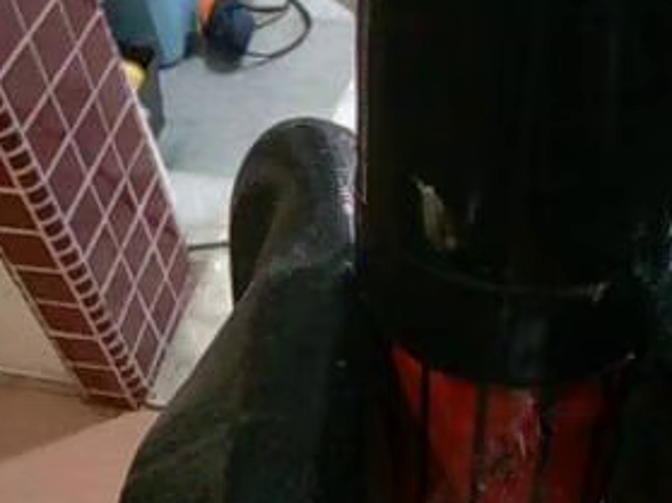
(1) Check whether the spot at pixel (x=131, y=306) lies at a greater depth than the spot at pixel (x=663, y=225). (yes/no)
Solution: yes
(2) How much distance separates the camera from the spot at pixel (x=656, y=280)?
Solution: 6.8 cm
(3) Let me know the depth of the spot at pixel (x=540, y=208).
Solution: 6.1 cm
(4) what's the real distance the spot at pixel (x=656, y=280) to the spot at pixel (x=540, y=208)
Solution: 1.3 cm
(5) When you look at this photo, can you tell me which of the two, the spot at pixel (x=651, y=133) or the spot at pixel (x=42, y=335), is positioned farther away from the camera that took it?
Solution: the spot at pixel (x=42, y=335)
